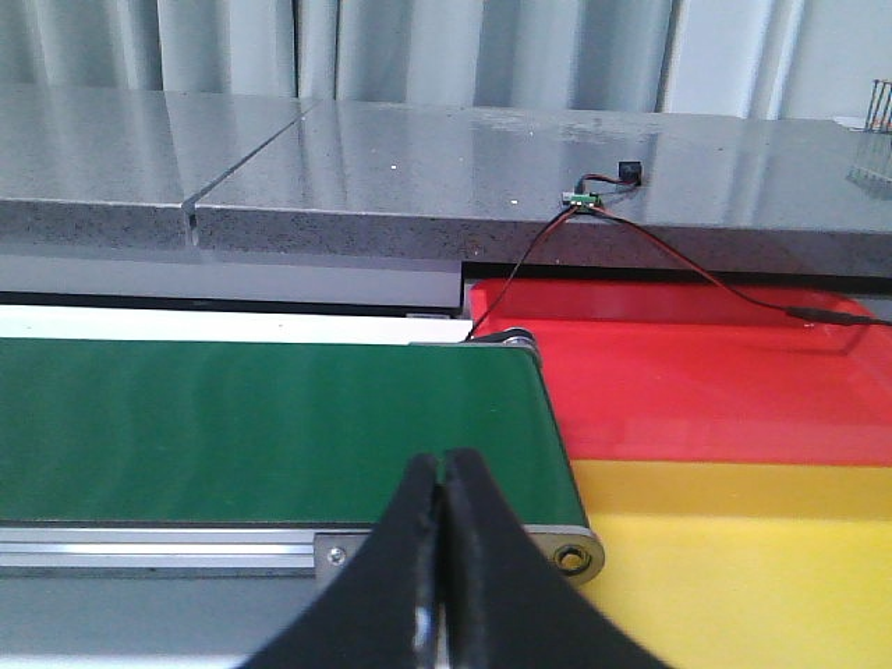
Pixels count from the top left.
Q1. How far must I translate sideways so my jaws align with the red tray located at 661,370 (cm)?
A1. Right by 16.1 cm.

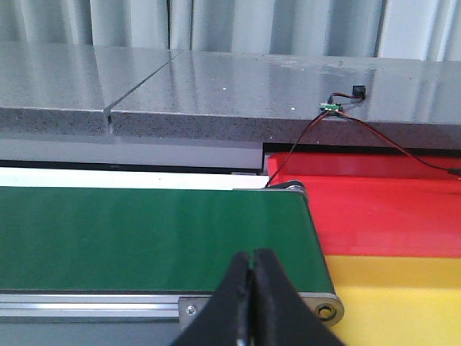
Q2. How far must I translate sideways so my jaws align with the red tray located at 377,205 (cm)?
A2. Right by 16.0 cm.

